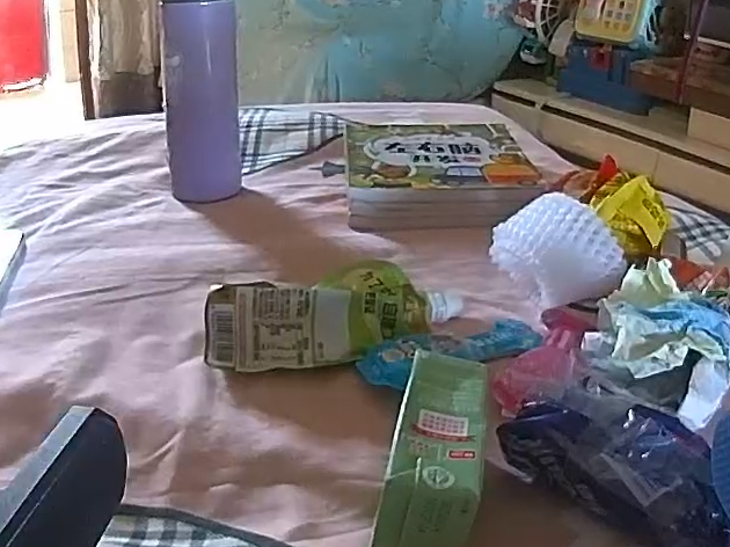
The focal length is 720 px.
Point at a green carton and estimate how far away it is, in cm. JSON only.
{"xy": [432, 465], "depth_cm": 22.8}
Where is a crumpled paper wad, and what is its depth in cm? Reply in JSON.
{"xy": [673, 341], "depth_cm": 29.8}
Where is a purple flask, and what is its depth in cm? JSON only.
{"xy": [201, 86], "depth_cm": 54.1}
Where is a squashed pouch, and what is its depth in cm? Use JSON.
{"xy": [314, 323], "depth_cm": 36.7}
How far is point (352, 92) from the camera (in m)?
1.72
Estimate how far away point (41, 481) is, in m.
0.08
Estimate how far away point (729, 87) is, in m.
1.34
